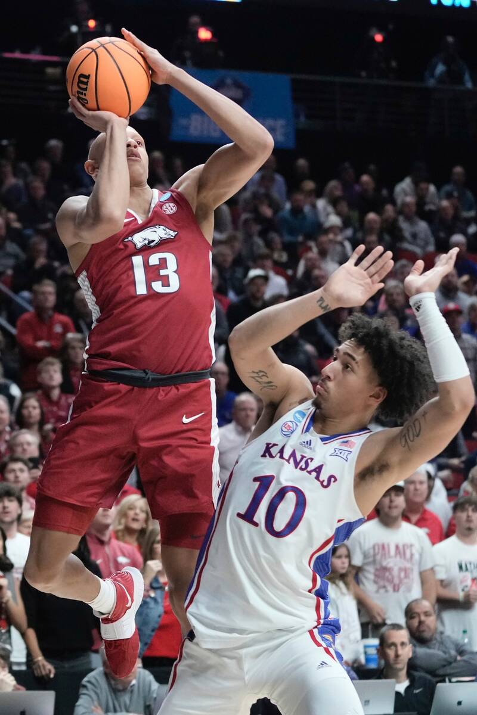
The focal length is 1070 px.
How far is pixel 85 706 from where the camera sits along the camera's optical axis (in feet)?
20.8

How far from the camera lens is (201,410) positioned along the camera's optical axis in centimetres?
452

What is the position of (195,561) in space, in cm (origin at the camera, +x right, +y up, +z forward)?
(-18, -86, 449)

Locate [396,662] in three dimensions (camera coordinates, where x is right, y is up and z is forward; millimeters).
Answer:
(1075, -2082, 7285)

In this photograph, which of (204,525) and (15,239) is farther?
(15,239)

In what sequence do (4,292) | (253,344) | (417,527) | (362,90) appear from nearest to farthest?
(253,344) < (417,527) < (4,292) < (362,90)

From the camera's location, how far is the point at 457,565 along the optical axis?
27.6ft

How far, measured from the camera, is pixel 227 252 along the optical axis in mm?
12391

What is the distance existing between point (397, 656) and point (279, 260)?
740 centimetres

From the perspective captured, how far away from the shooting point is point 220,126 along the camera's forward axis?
4.50 metres

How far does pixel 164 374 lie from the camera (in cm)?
445

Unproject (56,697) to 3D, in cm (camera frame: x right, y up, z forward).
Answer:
(-113, -212, 666)

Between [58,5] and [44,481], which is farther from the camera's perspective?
[58,5]

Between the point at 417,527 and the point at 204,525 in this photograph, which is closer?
the point at 204,525

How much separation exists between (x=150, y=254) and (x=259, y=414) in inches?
224

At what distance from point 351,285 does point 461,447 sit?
7480 millimetres

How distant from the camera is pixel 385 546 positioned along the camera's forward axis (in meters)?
8.26

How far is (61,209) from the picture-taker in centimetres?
451

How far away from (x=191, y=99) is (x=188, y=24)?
1428 cm

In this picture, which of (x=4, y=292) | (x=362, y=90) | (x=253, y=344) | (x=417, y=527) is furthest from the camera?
(x=362, y=90)

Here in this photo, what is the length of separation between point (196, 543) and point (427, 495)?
5035mm

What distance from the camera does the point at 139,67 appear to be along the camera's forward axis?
4.43 m

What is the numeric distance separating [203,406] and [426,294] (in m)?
1.20
